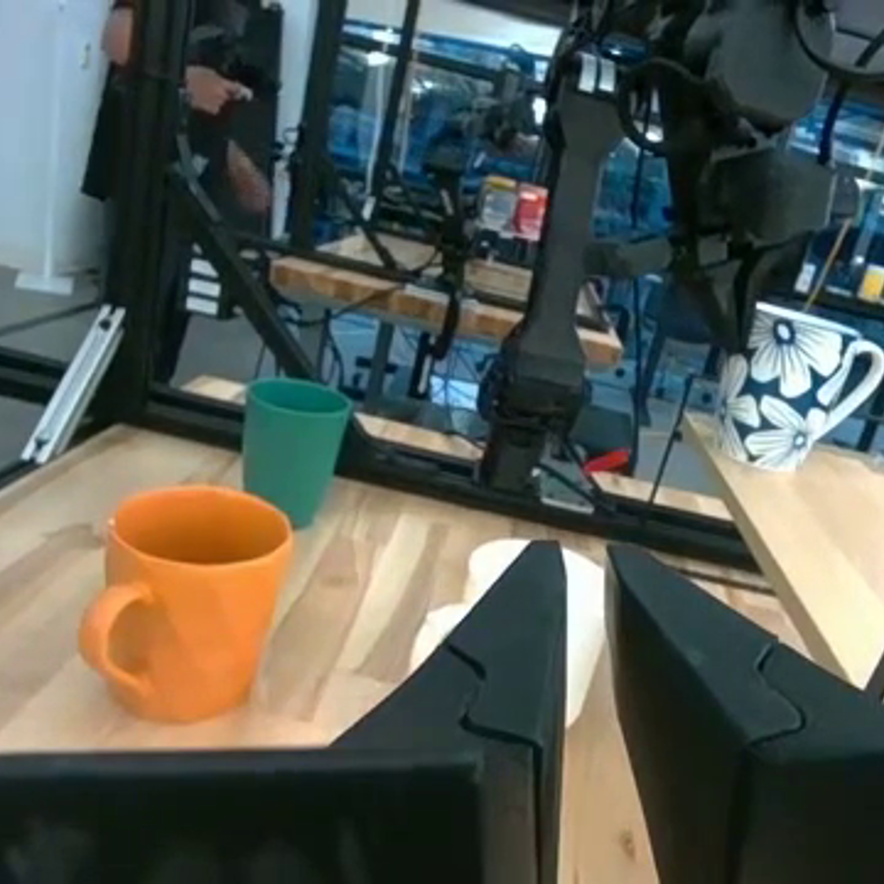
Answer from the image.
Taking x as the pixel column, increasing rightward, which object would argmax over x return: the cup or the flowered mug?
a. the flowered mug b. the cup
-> a
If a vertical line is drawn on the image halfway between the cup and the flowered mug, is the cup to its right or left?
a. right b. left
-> b
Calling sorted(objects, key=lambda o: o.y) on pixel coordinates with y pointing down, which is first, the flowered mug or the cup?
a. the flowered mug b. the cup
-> a
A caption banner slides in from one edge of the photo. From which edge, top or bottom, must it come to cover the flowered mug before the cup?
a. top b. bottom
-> a
